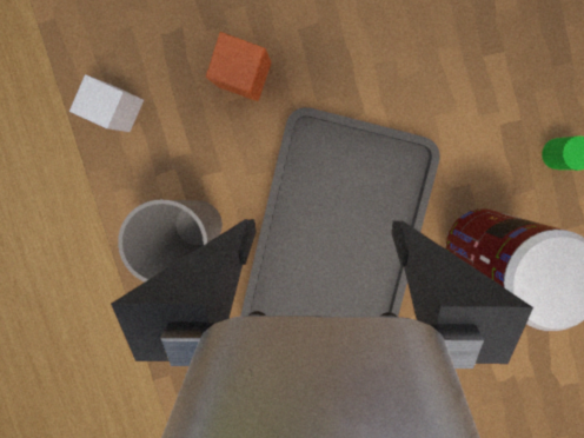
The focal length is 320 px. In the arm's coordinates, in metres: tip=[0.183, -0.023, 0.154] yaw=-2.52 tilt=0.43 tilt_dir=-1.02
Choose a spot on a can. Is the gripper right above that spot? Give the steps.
Can: at (532, 264)
Spot straight below the gripper: (318, 190)
Error right in the picture ≈ 0.149 m
Error up in the picture ≈ -0.041 m
Picture right, in the arm's axes = (cos(yaw), sin(yaw)) = (cos(-2.52), sin(-2.52)) = (-0.813, -0.582)
Picture up, in the arm's axes = (-sin(yaw), cos(yaw)) = (0.582, -0.813)
Move = error right * picture right + error up * picture up = 0.149 * (-0.813, -0.582) + (-0.041) * (0.582, -0.813) = (-0.145, -0.053) m
Goal = tip + move = (0.183, -0.023) + (-0.145, -0.053) = (0.038, -0.076) m
Length of the move = sqrt((-0.145)^2 + (-0.053)^2) = 0.154 m
Lined up (within 0.02 m)? 0.154 >= 0.02, so no
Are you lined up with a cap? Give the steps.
Cap: at (569, 153)
Spot straight below the gripper: (318, 190)
Error right in the picture ≈ 0.236 m
Error up in the picture ≈ 0.039 m
Picture right, in the arm's axes = (cos(yaw), sin(yaw)) = (cos(-2.52), sin(-2.52)) = (-0.813, -0.582)
Picture up, in the arm's axes = (-sin(yaw), cos(yaw)) = (0.582, -0.813)
Move = error right * picture right + error up * picture up = 0.236 * (-0.813, -0.582) + 0.039 * (0.582, -0.813) = (-0.169, -0.169) m
Goal = tip + move = (0.183, -0.023) + (-0.169, -0.169) = (0.014, -0.192) m
Length of the move = sqrt((-0.169)^2 + (-0.169)^2) = 0.239 m
Lined up (within 0.02 m)? 0.239 >= 0.02, so no
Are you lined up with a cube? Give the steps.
Cube: at (239, 66)
Spot straight below the gripper: (318, 190)
Error right in the picture ≈ -0.070 m
Error up in the picture ≈ 0.109 m
Picture right, in the arm's axes = (cos(yaw), sin(yaw)) = (cos(-2.52), sin(-2.52)) = (-0.813, -0.582)
Picture up, in the arm's axes = (-sin(yaw), cos(yaw)) = (0.582, -0.813)
Move = error right * picture right + error up * picture up = -0.070 * (-0.813, -0.582) + 0.109 * (0.582, -0.813) = (0.120, -0.048) m
Goal = tip + move = (0.183, -0.023) + (0.120, -0.048) = (0.303, -0.071) m
Length of the move = sqrt(0.120^2 + (-0.048)^2) = 0.129 m
Lined up (within 0.02 m)? 0.129 >= 0.02, so no
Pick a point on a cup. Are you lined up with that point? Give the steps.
Cup: at (165, 234)
Spot straight below the gripper: (318, 190)
Error right in the picture ≈ -0.143 m
Error up in the picture ≈ -0.042 m
Picture right, in the arm's axes = (cos(yaw), sin(yaw)) = (cos(-2.52), sin(-2.52)) = (-0.813, -0.582)
Picture up, in the arm's axes = (-sin(yaw), cos(yaw)) = (0.582, -0.813)
Move = error right * picture right + error up * picture up = -0.143 * (-0.813, -0.582) + (-0.042) * (0.582, -0.813) = (0.092, 0.117) m
Goal = tip + move = (0.183, -0.023) + (0.092, 0.117) = (0.275, 0.094) m
Length of the move = sqrt(0.092^2 + 0.117^2) = 0.149 m
Lined up (within 0.02 m)? 0.149 >= 0.02, so no
